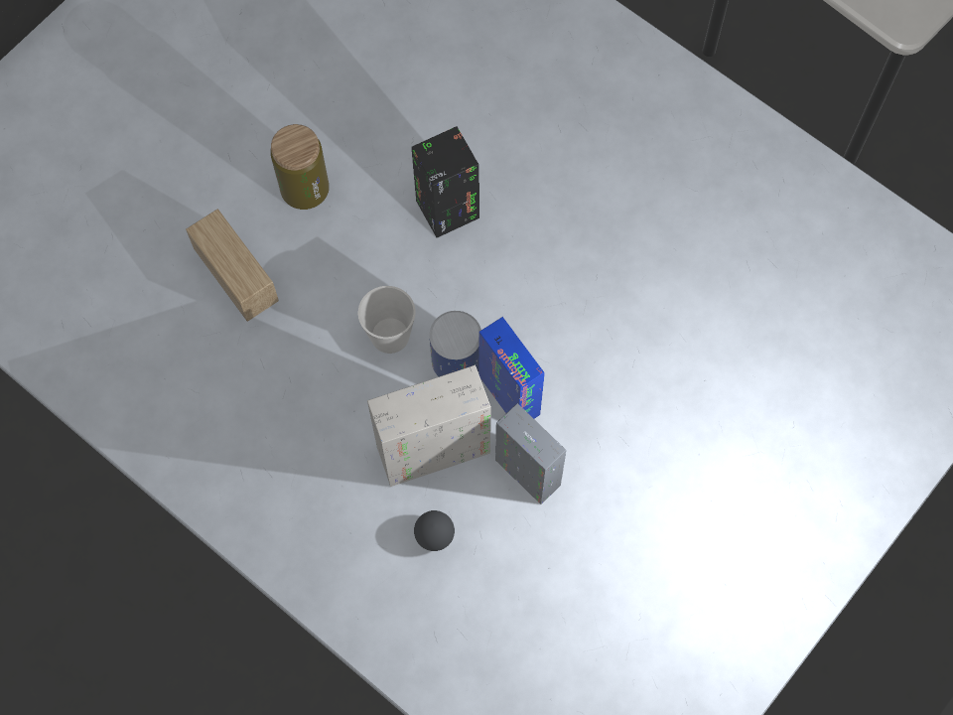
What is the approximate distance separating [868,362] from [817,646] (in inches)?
31.56

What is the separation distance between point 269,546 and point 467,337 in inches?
15.94

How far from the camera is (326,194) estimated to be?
2.401m

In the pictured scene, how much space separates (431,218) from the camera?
2.357 metres

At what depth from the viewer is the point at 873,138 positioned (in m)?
3.290

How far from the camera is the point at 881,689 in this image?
9.482 ft

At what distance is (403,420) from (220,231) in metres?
0.458

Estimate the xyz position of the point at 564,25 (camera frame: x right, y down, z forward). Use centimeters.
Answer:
(14.0, -52.9, 252.0)

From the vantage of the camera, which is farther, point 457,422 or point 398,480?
point 398,480

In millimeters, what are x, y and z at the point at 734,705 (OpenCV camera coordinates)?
(349, 472, 2142)

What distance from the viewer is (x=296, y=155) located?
7.483 ft

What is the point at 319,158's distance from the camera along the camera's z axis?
230.0 cm

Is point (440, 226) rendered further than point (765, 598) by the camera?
Yes

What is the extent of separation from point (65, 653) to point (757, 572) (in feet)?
4.520

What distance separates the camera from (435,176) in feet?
7.315

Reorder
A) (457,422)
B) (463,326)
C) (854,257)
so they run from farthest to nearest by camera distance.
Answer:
(854,257)
(463,326)
(457,422)

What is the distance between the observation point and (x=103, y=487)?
119.36 inches
